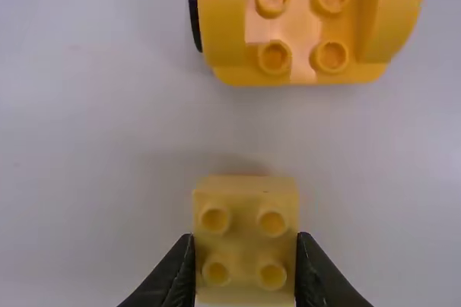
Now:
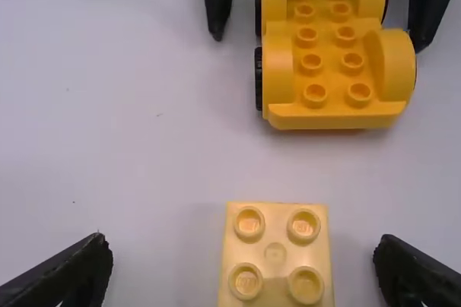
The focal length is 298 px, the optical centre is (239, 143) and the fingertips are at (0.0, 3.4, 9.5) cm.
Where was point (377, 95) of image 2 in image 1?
[355, 57]
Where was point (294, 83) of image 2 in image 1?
[246, 33]
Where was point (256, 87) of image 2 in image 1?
[193, 26]
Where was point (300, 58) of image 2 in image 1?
out of view
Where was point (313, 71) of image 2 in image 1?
[274, 14]
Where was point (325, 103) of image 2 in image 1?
[285, 73]
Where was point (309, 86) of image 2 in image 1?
[266, 47]
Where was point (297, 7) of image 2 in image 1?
out of view
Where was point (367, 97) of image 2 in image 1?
[339, 67]
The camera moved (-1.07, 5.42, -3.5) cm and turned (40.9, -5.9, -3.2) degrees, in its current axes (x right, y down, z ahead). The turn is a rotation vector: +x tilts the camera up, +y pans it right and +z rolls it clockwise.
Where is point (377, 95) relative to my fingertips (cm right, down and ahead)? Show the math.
Match in image 1: (355, 57)
Lens distortion: small
Without the rotation = (355, 57) rotated by (-40.9, 5.9, 3.2) degrees = (401, 291)
Disparity in y = 291 − 95 = 196 px
Pixels from centre = 291 − 143 = 148 px
Depth = (focal length × move down − pixels from centre × move ahead) / disparity = (298 × 5.42 − 148 × (-3.5)) / 196 = (1615.16 − (-518)) / 196 = 2133.16 / 196 = 10.9 cm
Right of the camera = (x − centre x) × depth / focal length = (377 − 239) × 10.9 / 298 = 5.0 cm
Down from the camera = (y − centre y) × depth / focal length = (95 − 143) × 10.9 / 298 = -1.8 cm
From the fingertips = (right, down, depth) − fingertips = (5.0, -1.8, 10.9) − (0.0, 3.4, 9.5) = (5.0, -5.2, 1.4) cm
Would closing now pinch that exact spot? no
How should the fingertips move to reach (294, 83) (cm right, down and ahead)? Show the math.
Match in image 1: (246, 33)
Lens distortion: small
Without the rotation = (246, 33) rotated by (-40.9, 5.9, 3.2) degrees = (278, 257)
Disparity in y = 257 − 83 = 174 px
Pixels from centre = 257 − 143 = 114 px
Depth = (focal length × move down − pixels from centre × move ahead) / disparity = (298 × 5.42 − 114 × (-3.5)) / 174 = (1615.16 − (-399)) / 174 = 2014.16 / 174 = 11.6 cm
Right of the camera = (x − centre x) × depth / focal length = (294 − 239) × 11.6 / 298 = 2.1 cm
Down from the camera = (y − centre y) × depth / focal length = (83 − 143) × 11.6 / 298 = -2.3 cm
From the fingertips = (right, down, depth) − fingertips = (2.1, -2.3, 11.6) − (0.0, 3.4, 9.5) = (2.1, -5.7, 2.1) cm
Would closing now pinch that exact spot? no
